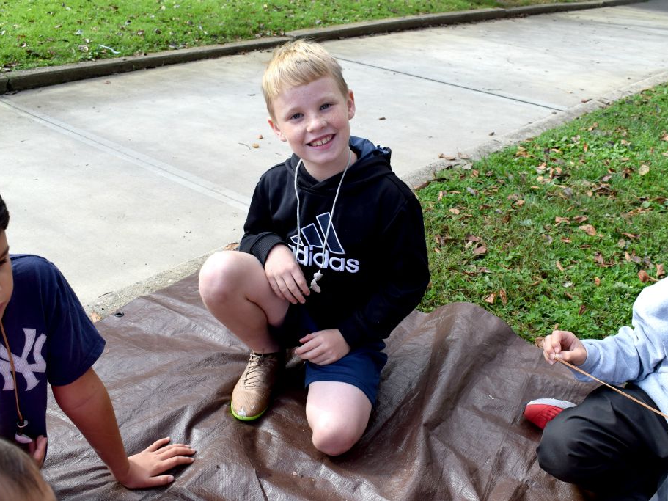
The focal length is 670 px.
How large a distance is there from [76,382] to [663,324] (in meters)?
1.71

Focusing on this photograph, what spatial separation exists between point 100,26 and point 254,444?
6436 mm

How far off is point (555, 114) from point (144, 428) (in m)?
5.03

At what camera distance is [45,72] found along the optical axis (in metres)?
5.98

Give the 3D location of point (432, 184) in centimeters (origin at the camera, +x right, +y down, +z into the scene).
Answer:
(65, -44, 444)

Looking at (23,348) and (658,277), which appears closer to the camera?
(23,348)

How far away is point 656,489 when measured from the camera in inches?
80.8

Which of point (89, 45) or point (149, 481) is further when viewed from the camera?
point (89, 45)

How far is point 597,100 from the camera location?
21.7 feet

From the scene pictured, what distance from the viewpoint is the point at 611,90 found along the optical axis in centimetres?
711

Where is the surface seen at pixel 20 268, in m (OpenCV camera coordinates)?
(-0.76, 0.04, 1.64)

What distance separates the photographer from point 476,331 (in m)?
2.86

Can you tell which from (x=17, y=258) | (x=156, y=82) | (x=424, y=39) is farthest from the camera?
(x=424, y=39)

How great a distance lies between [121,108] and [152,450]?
13.0 ft

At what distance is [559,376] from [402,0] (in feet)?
30.7

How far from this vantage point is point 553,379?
8.69 ft

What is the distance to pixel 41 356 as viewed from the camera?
171 centimetres

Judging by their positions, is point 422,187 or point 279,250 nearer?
point 279,250

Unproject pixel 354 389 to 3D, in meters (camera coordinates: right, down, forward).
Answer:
(0.07, 0.48, 2.34)

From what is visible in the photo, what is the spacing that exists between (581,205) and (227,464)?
294cm

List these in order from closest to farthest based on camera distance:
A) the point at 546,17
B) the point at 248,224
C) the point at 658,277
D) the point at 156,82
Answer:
the point at 248,224 → the point at 658,277 → the point at 156,82 → the point at 546,17

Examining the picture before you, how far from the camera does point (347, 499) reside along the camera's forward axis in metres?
2.11

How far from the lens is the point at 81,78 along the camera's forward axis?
6266 millimetres
